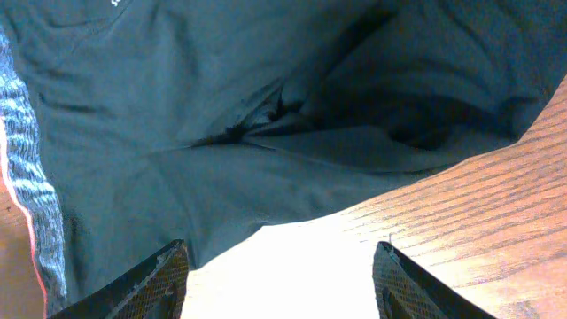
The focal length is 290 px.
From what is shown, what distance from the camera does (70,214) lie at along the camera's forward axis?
258 mm

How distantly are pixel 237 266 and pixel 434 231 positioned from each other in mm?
142

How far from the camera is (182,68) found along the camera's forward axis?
8.78 inches

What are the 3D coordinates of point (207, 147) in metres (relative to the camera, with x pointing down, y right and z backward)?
(-0.008, -0.055, -0.218)

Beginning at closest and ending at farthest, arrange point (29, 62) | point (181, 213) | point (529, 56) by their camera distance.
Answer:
point (529, 56), point (181, 213), point (29, 62)

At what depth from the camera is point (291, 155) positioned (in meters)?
0.20

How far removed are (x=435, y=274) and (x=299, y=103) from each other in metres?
0.15

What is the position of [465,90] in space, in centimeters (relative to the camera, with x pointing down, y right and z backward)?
(-4.2, 11.6, -17.8)

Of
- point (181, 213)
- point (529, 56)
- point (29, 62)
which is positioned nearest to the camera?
point (529, 56)

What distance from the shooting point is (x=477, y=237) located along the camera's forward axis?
0.18 metres

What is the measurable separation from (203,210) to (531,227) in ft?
0.71

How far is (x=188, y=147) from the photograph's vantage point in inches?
8.86

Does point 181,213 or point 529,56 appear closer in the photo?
point 529,56

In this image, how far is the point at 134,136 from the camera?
237mm

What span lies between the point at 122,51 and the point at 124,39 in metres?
0.01

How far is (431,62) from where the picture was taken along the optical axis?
0.18m

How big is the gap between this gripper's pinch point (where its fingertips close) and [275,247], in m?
0.12

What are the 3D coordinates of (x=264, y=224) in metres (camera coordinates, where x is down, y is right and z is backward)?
(0.049, -0.012, -0.213)

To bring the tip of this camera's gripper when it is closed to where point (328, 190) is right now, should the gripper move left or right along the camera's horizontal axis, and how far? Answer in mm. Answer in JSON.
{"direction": "right", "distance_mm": 32}

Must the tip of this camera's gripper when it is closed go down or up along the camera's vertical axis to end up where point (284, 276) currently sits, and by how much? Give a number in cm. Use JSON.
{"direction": "down", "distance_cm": 5.3}

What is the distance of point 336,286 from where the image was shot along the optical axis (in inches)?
7.98

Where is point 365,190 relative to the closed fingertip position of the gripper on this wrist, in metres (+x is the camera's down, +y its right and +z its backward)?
(-0.013, 0.056, -0.094)

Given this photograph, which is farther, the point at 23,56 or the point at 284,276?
the point at 23,56

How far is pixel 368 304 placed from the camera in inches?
7.78

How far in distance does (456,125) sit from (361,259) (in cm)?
10.7

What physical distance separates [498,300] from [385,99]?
5.68 inches

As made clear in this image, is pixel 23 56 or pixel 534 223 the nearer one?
pixel 534 223
